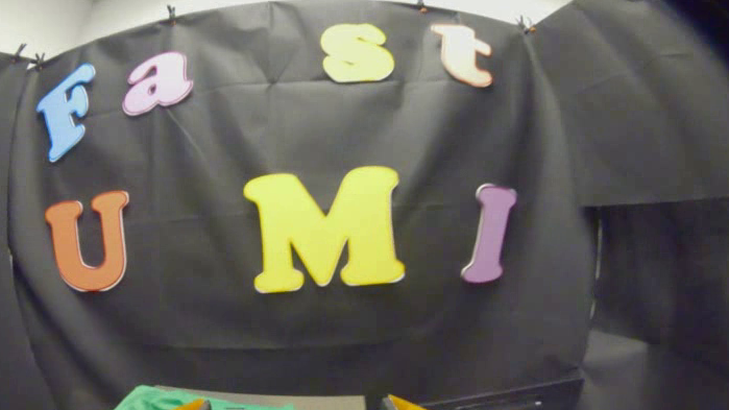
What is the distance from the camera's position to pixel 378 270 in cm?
81.0

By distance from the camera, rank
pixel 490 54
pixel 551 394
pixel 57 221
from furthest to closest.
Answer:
pixel 490 54 → pixel 57 221 → pixel 551 394

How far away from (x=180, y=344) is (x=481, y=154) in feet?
3.281

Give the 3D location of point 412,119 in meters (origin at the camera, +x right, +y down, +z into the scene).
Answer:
(0.131, -0.262, 0.876)

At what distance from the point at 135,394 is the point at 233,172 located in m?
0.603

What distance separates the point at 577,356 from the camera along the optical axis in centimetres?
79.1

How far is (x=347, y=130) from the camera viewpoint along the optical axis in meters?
0.844

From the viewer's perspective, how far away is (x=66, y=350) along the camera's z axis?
2.104 ft

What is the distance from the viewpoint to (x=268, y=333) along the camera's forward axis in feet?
2.538

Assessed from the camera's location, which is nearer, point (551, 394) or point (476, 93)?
point (551, 394)

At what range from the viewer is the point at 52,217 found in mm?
688

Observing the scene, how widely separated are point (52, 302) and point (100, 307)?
174 mm

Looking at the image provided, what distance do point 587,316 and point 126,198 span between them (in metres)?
1.341

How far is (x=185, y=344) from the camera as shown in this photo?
730 mm

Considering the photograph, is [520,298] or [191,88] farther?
[520,298]

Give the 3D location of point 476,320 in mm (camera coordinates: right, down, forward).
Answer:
(329, 352, 883)

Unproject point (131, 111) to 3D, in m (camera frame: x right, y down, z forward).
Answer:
(-0.609, -0.346, 0.765)

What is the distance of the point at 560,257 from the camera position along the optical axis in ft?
2.869

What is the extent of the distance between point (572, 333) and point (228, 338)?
0.985 m

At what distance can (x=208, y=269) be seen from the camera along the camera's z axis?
29.76 inches

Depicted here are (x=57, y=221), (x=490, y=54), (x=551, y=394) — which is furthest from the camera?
(x=490, y=54)

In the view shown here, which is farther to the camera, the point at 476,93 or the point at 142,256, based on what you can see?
the point at 476,93

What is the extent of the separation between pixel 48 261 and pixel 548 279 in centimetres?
146.2
